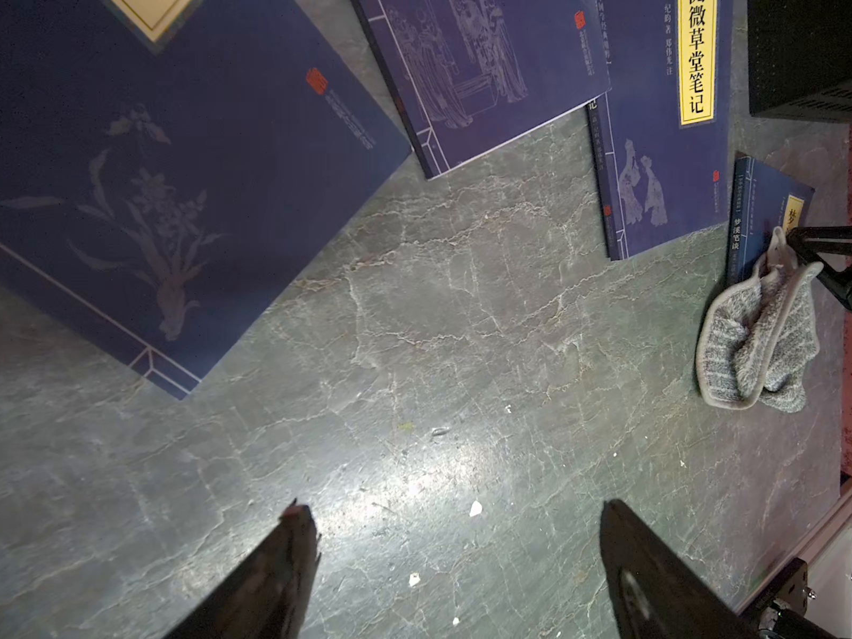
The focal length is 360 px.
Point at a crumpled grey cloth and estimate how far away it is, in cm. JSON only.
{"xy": [753, 337], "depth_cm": 32.0}
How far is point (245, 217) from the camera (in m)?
0.14
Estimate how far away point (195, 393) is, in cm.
14.9
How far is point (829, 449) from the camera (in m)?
0.49
